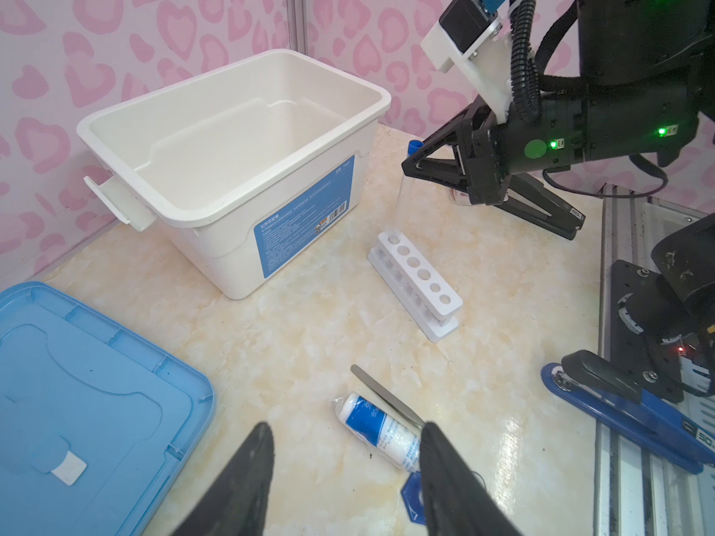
Between the metal tweezers at [385, 394] and the surface at [209, 98], the lens is nearest to the metal tweezers at [385, 394].
The range from the camera to the white rack at [413, 278] is 37 cm.
The actual distance between the blue-labelled white bottle at [378, 429] and the metal tweezers at [385, 394] is close to 5 cm.
